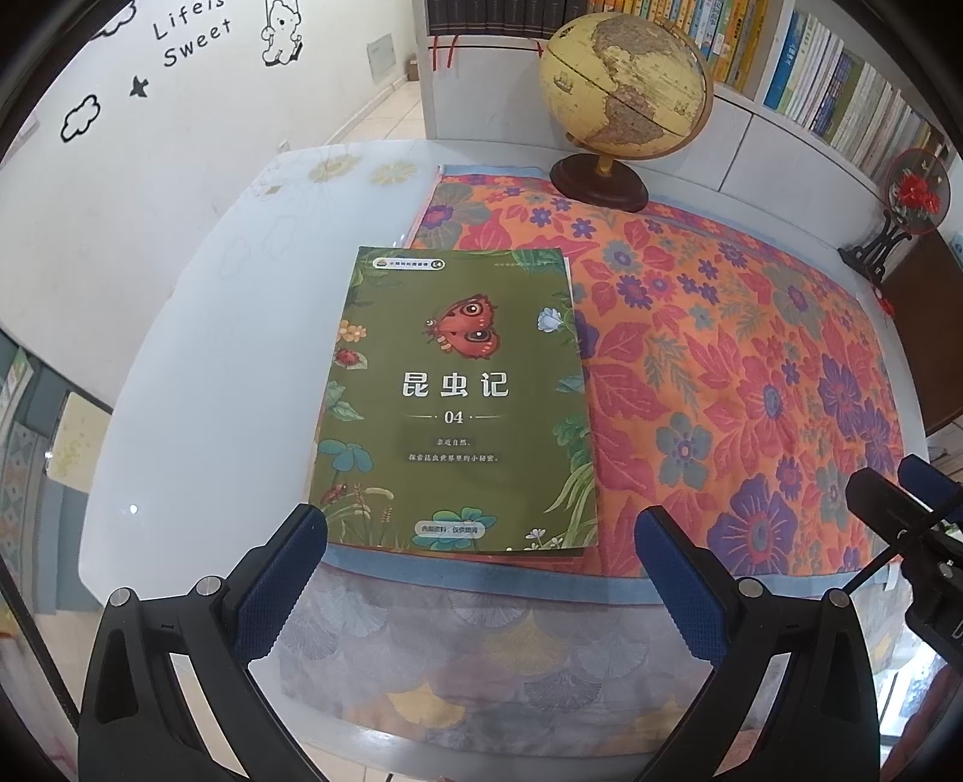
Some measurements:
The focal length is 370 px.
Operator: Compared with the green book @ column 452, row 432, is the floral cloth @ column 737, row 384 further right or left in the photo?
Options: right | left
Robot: right
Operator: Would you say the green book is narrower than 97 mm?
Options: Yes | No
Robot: No
